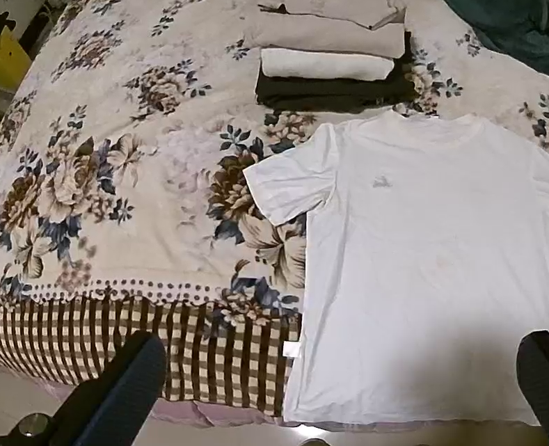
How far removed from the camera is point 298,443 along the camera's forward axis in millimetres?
1046

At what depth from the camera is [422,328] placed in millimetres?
658

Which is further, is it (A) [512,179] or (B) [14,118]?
(B) [14,118]

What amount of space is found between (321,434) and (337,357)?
20.85 inches

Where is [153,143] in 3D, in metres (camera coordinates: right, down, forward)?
(-0.271, -0.171, 0.906)

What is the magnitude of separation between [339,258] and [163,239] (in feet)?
1.103

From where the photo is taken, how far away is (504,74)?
2.757 feet

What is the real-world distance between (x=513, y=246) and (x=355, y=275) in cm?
29.6

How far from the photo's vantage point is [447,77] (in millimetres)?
857

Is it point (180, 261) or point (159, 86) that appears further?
point (159, 86)

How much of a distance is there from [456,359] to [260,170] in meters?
0.500

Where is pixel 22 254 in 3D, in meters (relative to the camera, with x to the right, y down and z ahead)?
(-0.580, 0.074, 0.850)

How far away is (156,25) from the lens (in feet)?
3.586

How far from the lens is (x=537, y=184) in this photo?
2.356 ft

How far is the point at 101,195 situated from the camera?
2.871 feet

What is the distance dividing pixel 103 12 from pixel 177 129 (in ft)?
2.155

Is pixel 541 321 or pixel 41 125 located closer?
pixel 541 321

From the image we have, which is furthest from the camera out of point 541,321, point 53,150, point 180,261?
point 53,150

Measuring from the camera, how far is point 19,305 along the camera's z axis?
2.627ft

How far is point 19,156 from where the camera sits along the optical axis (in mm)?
993

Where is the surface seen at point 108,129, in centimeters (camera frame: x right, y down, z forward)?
(-40.4, -21.8, 95.1)

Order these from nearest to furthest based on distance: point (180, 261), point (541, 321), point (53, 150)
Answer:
1. point (541, 321)
2. point (180, 261)
3. point (53, 150)

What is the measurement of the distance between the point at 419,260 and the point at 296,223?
0.231 meters
